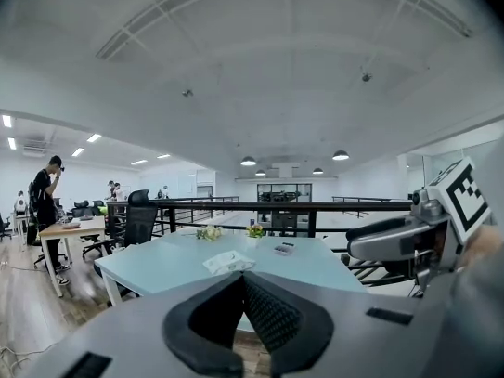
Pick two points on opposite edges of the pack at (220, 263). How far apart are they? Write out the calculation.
True span ≈ 19.7 cm
Edge pixels: (204, 266), (249, 258)
Span in the image = √((249 − 204)² + (266 − 258)²) = 46 px
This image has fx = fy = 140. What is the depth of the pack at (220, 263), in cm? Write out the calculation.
Distance from the camera = focal length × true span / span in the image = 140 × 19.7 / 46 = 60.0 cm
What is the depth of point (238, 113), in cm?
349.1
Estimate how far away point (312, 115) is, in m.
3.313
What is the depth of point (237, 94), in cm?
278.8
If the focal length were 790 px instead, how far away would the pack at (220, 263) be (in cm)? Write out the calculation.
Distance from the camera = focal length × true span / span in the image = 790 × 19.7 / 46 = 338.3 cm
